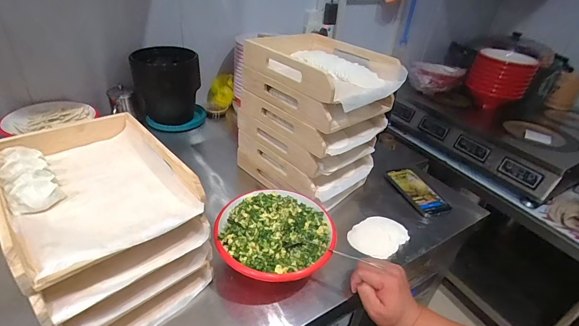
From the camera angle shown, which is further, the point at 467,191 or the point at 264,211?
the point at 467,191

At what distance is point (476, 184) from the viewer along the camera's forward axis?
1.180 metres

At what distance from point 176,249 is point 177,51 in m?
0.655

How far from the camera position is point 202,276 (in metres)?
0.498

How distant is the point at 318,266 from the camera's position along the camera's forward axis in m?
0.472

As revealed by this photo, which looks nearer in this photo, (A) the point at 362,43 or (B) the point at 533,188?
(B) the point at 533,188

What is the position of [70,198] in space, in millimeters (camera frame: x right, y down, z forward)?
(-285, 46, 411)

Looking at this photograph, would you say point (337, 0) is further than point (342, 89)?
Yes

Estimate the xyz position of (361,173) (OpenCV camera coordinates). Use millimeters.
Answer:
(161, 24, 706)

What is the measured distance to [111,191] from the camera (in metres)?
0.429

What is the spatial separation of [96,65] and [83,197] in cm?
61.3

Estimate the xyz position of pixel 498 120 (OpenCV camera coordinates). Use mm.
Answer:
(860, -176, 1295)

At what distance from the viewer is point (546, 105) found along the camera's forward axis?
1.443 m

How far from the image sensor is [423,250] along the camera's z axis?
24.07 inches

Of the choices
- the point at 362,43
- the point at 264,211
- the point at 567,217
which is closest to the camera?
the point at 264,211

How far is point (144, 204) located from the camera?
0.413 metres

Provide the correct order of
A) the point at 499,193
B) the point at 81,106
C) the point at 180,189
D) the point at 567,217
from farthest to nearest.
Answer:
the point at 499,193 → the point at 567,217 → the point at 81,106 → the point at 180,189

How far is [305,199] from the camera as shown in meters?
0.589

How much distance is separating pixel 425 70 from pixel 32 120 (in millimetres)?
1393

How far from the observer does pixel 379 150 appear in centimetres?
128.3

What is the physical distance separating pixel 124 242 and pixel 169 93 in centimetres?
58.5

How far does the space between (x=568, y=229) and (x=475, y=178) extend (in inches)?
11.86

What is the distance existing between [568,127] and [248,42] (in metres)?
1.356
